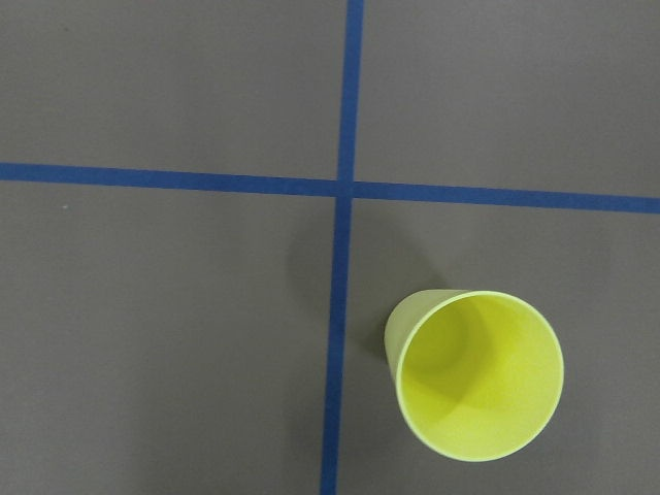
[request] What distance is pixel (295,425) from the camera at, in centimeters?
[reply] ~29.1 cm
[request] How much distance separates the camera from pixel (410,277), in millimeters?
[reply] ~292 mm
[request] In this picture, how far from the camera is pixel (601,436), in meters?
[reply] ~0.308 m
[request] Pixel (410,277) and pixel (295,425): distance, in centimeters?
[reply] ~11.4 cm
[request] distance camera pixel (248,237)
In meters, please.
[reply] ~0.283 m
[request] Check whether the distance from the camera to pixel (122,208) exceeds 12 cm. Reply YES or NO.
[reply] YES
